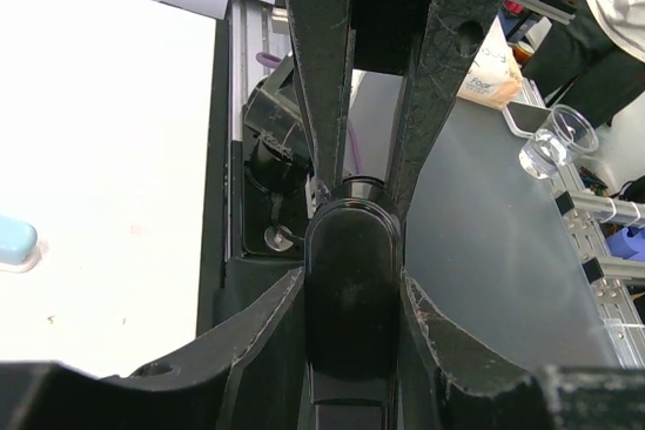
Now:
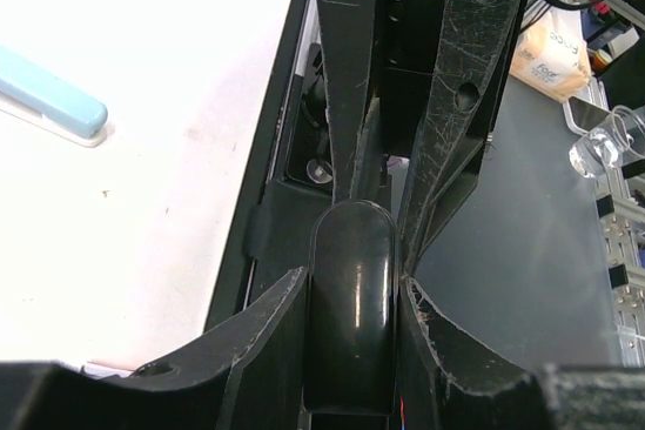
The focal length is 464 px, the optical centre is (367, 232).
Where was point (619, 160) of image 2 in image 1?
[568, 156]
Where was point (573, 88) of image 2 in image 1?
[509, 95]
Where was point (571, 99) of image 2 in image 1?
[509, 104]
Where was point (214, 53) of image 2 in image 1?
[143, 137]
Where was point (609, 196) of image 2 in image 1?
[566, 193]
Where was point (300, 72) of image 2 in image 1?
[237, 137]
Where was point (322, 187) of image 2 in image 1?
[284, 254]
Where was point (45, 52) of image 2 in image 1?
out of view
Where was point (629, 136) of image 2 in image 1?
[570, 129]
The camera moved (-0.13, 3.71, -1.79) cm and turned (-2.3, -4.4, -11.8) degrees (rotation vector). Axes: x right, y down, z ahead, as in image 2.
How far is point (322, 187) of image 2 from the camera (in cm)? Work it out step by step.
Same point in image 1: (284, 254)
Lens distortion: small
Corrected for the turn = (284, 254) rotated by (2.3, 4.4, 11.8) degrees = (319, 222)
Disparity in y = 222 − 187 = 35 px
Pixels from centre = 222 − 232 = -10 px
Depth = (focal length × move down − pixels from centre × move ahead) ÷ disparity = (464 × 3.71 − (-10) × (-1.79)) ÷ 35 = (1721.44 − 17.9) ÷ 35 = 1703.54 ÷ 35 = 48.7 cm
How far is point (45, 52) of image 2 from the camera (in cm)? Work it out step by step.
Same point in image 1: out of view, so can't triangulate
Depth by eye ≈ 41.0 cm
